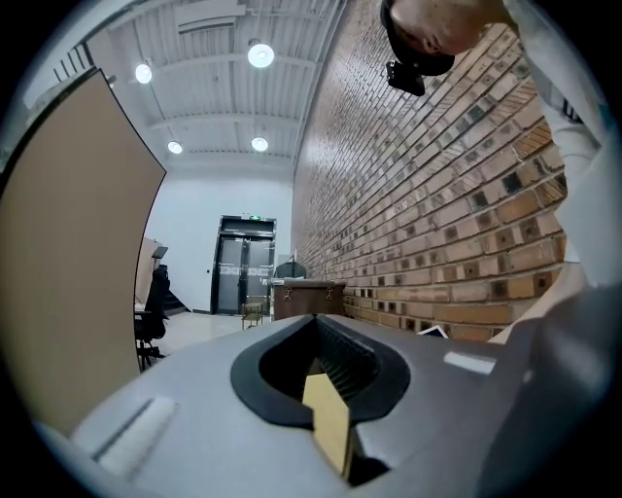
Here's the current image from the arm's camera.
In this photo, of the point at (188, 240) and the point at (359, 150), the one closer to the camera is the point at (359, 150).
The point at (423, 128) sits 0.4 metres from the camera.
From the viewpoint of this photo, the point at (311, 230) is 2.1 metres away.
In camera coordinates, the point at (380, 235) has a depth of 0.7 metres.
Seen from the camera, the point at (223, 142) lies at a depth of 4.2 metres.
The range from the camera to the point at (313, 266) is 1.9 metres.
The distance of the point at (313, 266) from the point at (423, 128) is about 1.7 metres.
